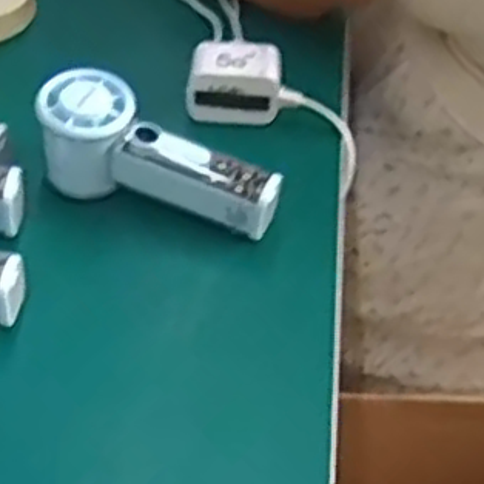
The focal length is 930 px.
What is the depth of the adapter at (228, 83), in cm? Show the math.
Edges: (186, 85), (282, 85)
Real size ~ 6.5 cm
Size in pixels = 282 - 186 = 96 px
Depth = focal length * real size / size in pixels = 930 * 6.5 / 96 = 63.0 cm
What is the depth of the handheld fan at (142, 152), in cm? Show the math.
Edges: (36, 118), (282, 175)
Real size ~ 15.7 cm
Size in pixels = sqrt((282 - 36)**2 + (175 - 118)**2) = 253 px
Depth = focal length * real size / size in pixels = 930 * 15.7 / 253 = 57.7 cm
